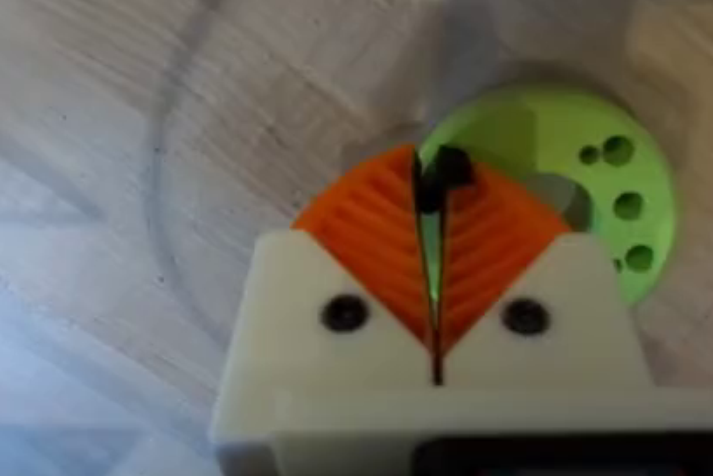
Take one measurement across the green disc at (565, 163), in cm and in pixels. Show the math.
Real size ~ 7.8 cm
Edge pixels: (476, 101), (674, 238)
Size in the image = sqrt((674 - 476)**2 + (238 - 101)**2) = 241 px
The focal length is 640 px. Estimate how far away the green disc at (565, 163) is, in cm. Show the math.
Depth = focal length * real size / size in the image = 640 * 7.8 / 241 = 20.7 cm
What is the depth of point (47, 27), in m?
0.212
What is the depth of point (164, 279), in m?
0.236
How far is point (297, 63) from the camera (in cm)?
21.3
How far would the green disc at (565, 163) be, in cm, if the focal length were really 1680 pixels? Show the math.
Depth = focal length * real size / size in the image = 1680 * 7.8 / 241 = 54.4 cm
